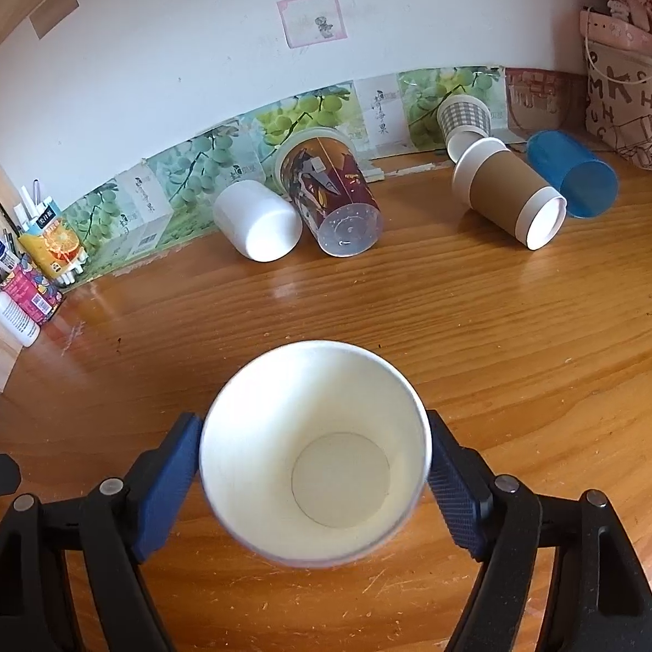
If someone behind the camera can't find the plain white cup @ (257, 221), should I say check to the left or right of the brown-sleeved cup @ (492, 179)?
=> left
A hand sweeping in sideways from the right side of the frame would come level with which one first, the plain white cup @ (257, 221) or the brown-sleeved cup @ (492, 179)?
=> the brown-sleeved cup
